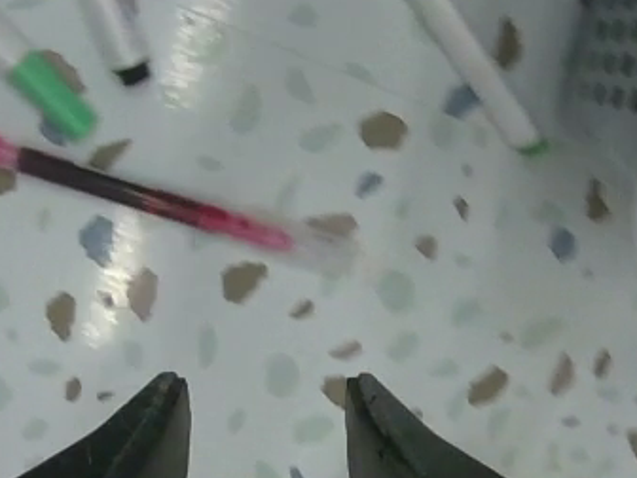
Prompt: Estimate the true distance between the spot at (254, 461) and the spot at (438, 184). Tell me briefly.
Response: Looks like 5.5 inches.

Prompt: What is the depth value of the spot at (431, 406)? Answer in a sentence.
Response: I'd say 13.0 inches.

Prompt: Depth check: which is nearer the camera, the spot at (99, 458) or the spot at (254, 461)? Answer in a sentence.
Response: The spot at (99, 458) is closest.

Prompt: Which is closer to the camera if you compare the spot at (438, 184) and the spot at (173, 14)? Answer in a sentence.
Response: That's the spot at (173, 14).

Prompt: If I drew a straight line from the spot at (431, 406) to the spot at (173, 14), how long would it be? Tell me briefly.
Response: ~7.7 inches

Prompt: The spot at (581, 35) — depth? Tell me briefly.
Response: Estimated at 11.7 inches.

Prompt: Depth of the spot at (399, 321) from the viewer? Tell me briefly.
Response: Maybe 12.3 inches.

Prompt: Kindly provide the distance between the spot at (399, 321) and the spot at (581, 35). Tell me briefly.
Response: Best guess: 5.2 inches.

